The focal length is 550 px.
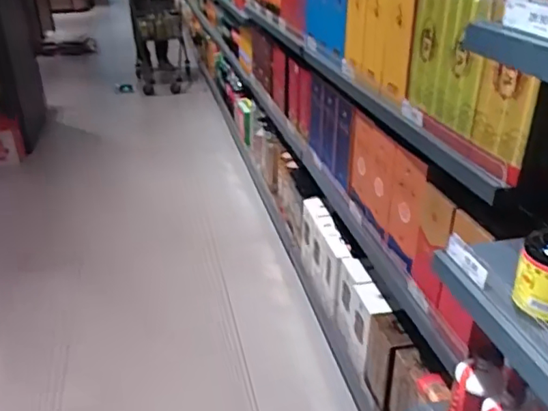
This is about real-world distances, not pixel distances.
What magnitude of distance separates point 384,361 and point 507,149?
28.04 inches

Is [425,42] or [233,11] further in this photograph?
[233,11]

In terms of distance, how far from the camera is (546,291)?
2.182ft

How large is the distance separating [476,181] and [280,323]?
1318 mm

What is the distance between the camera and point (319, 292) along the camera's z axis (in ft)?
6.009

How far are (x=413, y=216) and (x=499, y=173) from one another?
0.349 metres

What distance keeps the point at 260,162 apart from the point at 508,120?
1.776 metres

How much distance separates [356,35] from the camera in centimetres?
137.8

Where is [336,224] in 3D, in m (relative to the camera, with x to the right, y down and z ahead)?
(0.202, 0.060, 1.752)

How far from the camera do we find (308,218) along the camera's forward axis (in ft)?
6.337

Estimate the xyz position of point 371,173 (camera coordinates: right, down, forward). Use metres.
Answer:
(0.253, -0.084, 1.416)

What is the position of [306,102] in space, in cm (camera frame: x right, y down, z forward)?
(11.8, -37.7, 199.5)

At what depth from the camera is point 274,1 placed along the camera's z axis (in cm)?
215.0

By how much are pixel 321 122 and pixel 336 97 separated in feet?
0.689

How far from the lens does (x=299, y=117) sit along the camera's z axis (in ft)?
6.630

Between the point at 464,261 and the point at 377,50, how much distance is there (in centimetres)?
69.6

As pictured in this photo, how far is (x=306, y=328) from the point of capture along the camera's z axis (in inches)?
77.97

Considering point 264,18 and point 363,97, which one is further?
point 264,18

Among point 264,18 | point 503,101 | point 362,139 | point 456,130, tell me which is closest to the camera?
point 503,101

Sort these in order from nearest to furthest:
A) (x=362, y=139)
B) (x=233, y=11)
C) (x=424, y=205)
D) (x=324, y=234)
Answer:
(x=424, y=205)
(x=362, y=139)
(x=324, y=234)
(x=233, y=11)

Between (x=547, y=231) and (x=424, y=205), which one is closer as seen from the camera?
(x=547, y=231)

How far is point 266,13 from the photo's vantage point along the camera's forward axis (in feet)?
6.898

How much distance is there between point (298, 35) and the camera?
1997mm
